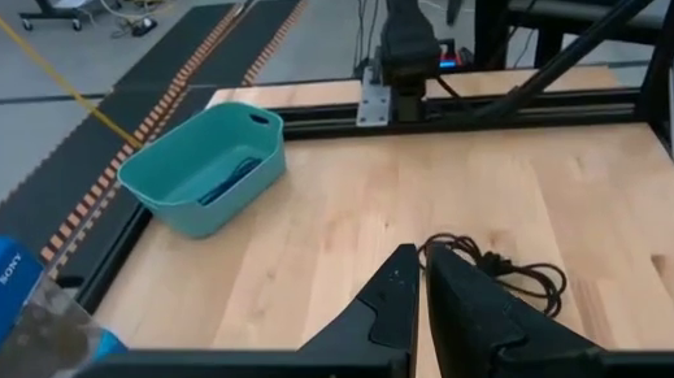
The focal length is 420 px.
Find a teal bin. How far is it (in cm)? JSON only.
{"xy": [172, 173], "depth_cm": 60.1}
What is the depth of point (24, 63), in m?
3.209
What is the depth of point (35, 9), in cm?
379.4
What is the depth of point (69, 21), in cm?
370.7
